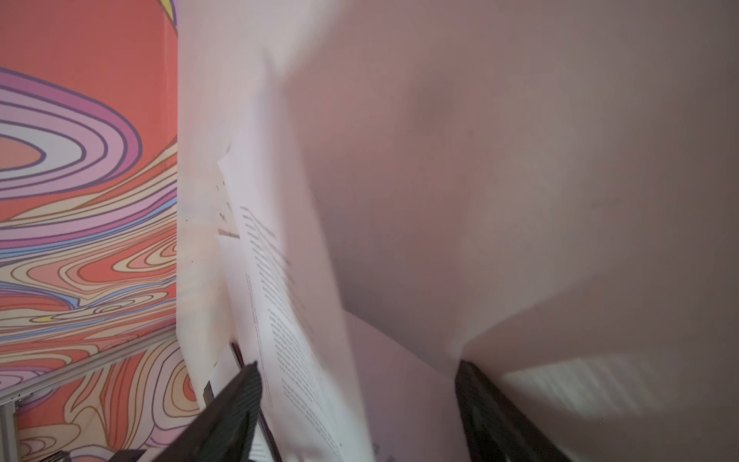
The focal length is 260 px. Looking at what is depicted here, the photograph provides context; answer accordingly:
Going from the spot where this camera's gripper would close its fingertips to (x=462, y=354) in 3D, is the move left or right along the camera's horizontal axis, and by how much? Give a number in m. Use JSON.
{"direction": "right", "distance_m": 0.039}

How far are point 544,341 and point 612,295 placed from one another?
2.1cm

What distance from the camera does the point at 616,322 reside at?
0.203 ft

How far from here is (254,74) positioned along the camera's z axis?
0.160 meters

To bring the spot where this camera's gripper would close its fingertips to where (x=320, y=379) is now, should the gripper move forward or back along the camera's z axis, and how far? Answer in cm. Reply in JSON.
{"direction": "forward", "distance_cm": 8.5}

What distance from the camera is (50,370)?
71.7 cm

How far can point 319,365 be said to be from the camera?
0.177 m

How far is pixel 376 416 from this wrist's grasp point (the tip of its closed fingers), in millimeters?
64

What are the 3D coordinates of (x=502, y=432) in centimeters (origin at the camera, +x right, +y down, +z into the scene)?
(3.7, 4.8, 6.6)

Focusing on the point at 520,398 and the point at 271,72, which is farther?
the point at 271,72

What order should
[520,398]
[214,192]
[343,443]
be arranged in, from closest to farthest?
[520,398] < [343,443] < [214,192]

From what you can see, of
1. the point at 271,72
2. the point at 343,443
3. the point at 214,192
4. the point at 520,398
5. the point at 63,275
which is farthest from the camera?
the point at 63,275

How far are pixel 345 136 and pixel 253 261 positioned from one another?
0.498 feet

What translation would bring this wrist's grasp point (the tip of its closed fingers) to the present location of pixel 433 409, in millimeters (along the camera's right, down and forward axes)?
(34, 20, 15)

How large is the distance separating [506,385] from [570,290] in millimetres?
38

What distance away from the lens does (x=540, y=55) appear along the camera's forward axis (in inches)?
2.45

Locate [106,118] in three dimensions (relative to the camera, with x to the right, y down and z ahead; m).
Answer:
(-0.310, -0.131, 0.320)

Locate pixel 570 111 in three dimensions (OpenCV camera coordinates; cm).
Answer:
(5.0, -2.6, 6.0)

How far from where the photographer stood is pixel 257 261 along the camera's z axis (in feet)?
0.712

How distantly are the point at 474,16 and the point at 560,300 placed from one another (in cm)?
7.6

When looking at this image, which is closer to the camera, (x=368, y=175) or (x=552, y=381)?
(x=552, y=381)

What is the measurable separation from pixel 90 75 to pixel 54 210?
224mm

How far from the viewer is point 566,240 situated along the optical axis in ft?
0.215

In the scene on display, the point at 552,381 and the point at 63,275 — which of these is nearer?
the point at 552,381

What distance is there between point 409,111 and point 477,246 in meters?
0.049

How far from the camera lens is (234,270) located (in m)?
0.272

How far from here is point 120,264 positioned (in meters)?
0.536
